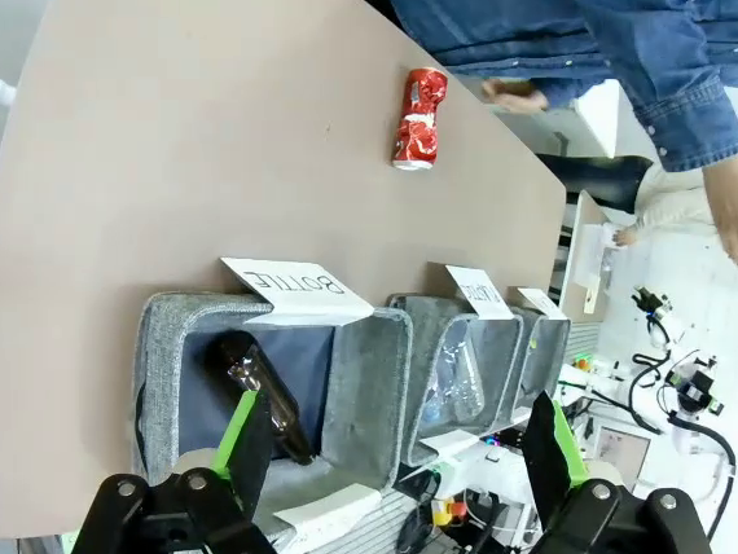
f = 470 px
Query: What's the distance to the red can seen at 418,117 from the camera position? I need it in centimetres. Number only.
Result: 56.1
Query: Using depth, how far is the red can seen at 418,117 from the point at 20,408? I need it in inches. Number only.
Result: 20.9
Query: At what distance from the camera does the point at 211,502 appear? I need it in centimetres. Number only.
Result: 9.0
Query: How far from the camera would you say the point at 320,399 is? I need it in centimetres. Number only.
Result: 56.8
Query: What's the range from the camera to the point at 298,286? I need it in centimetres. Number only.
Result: 44.2
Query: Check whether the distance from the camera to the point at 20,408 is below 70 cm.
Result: Yep.
